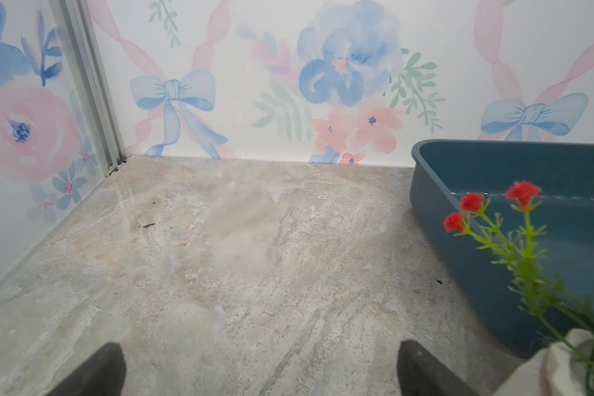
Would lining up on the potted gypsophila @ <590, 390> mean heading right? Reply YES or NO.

YES

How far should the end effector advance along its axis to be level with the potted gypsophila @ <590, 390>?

15 mm

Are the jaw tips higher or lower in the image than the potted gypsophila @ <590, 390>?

higher

